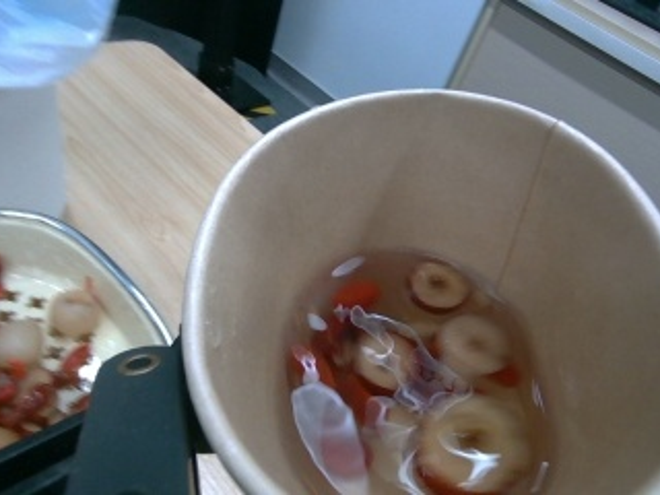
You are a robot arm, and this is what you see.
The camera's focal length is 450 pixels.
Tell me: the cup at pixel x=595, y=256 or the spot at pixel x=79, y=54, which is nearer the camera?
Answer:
the cup at pixel x=595, y=256
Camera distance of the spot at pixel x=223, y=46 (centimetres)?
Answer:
153.7 centimetres
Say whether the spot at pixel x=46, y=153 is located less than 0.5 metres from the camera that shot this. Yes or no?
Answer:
yes
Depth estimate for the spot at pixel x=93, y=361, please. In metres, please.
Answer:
0.201 metres
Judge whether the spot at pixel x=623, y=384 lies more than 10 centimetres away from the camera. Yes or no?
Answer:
no
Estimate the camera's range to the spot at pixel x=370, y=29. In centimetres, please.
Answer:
150.2 centimetres
